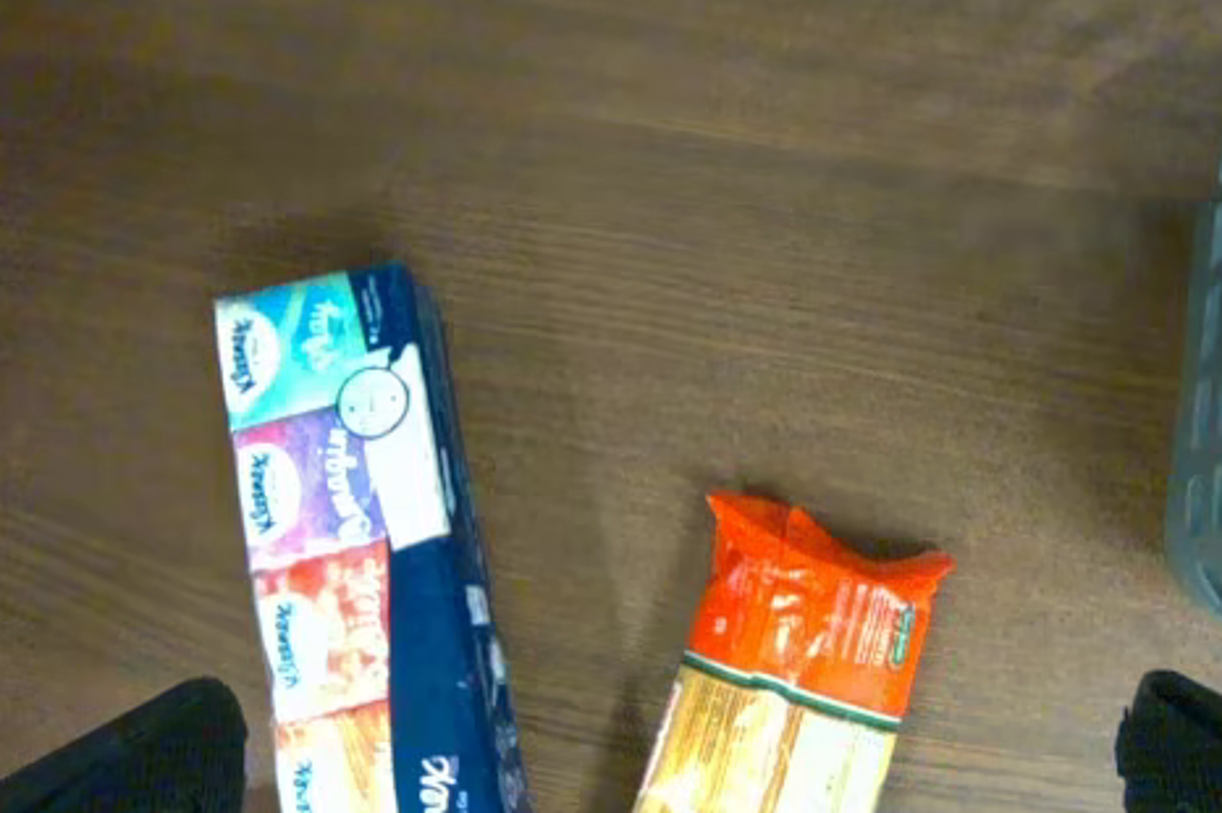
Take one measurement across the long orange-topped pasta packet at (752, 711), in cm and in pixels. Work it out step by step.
Physical size ≈ 8.1 cm
Edges: (674, 691), (892, 747)
Apparent size = √((892 − 674)² + (747 − 691)²) = 225 px
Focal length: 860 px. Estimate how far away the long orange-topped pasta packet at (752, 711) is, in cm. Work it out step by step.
Depth = focal length × physical size ÷ apparent size = 860 × 8.1 ÷ 225 = 31.0 cm
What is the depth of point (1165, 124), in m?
0.381
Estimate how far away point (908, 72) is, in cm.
39.4
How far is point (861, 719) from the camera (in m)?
0.303
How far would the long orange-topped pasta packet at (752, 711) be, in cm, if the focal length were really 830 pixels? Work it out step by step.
Depth = focal length × physical size ÷ apparent size = 830 × 8.1 ÷ 225 = 29.9 cm
